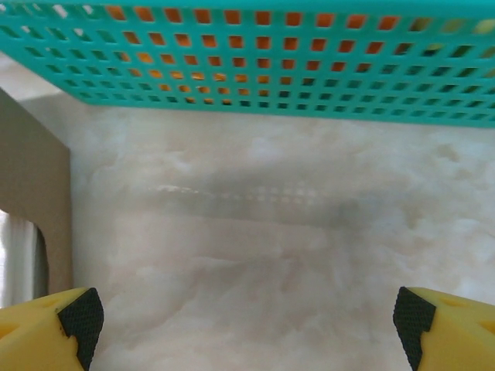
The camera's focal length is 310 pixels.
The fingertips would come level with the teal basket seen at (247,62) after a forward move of 7.3 cm.
